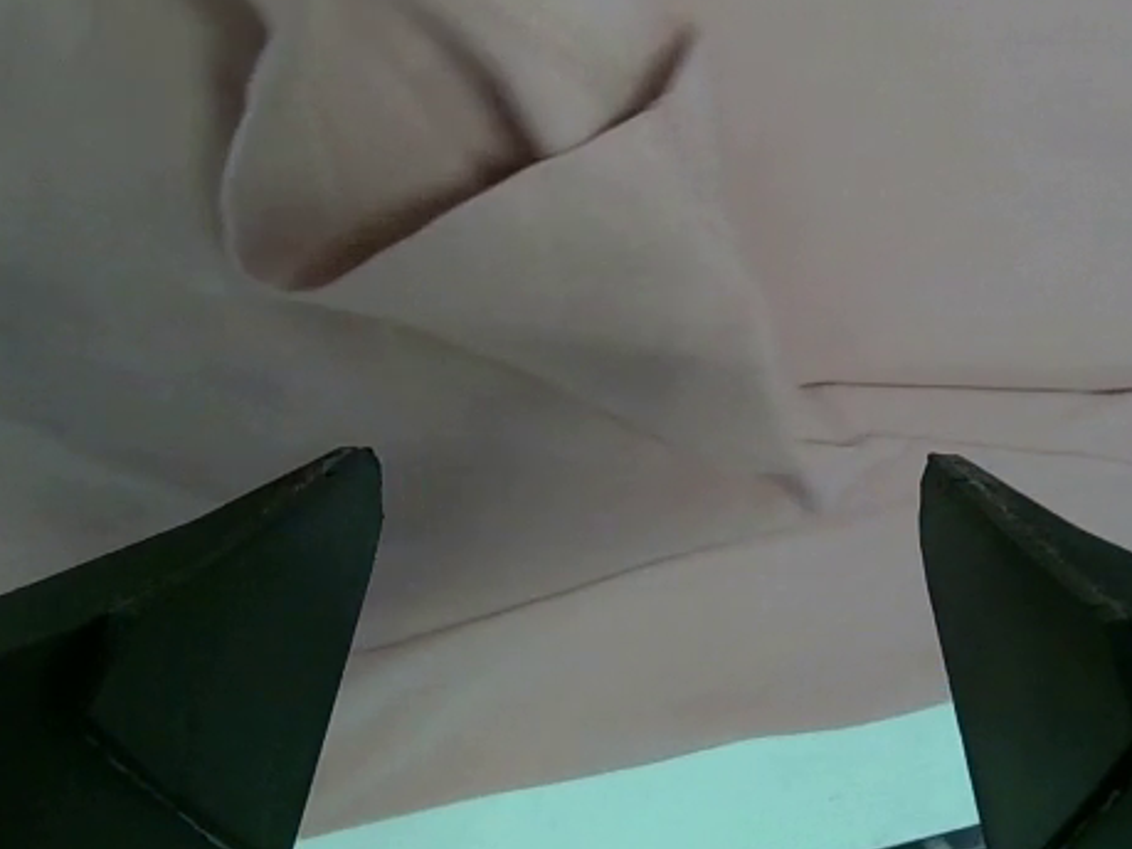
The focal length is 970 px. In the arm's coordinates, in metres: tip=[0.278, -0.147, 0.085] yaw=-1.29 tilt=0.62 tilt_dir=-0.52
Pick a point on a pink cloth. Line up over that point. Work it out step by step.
Pink cloth: at (657, 151)
Going straight down, the gripper lands at: (508, 316)
Offset right in the picture ≈ 0.035 m
Offset up in the picture ≈ 0.031 m
Picture right, in the arm's axes = (cos(yaw), sin(yaw)) = (cos(-1.29), sin(-1.29)) = (0.277, -0.961)
Picture up, in the arm's axes = (-sin(yaw), cos(yaw)) = (0.961, 0.277)
Move = offset right × picture right + offset up × picture up = 0.035 × (0.277, -0.961) + 0.031 × (0.961, 0.277) = (0.039, -0.025) m
Target = tip + move = (0.278, -0.147) + (0.039, -0.025) = (0.317, -0.172) m
Length of the move = √(0.039² + (-0.025)²) = 0.046 m
Already lined up (within 0.02 m)? 0.046 ≥ 0.02, so no
